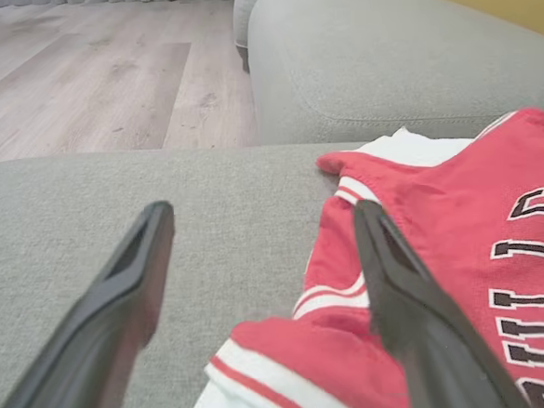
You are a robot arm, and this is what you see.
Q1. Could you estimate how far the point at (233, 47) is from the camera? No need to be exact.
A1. ~7 ft

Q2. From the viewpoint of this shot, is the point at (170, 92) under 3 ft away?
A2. no

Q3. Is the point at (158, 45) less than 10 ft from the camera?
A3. yes

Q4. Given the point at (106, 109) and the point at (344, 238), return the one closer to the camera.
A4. the point at (344, 238)

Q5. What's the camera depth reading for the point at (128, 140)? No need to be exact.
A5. ~4 ft

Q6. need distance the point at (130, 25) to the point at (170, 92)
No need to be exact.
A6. ~4 ft

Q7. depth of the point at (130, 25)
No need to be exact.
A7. ~8 ft

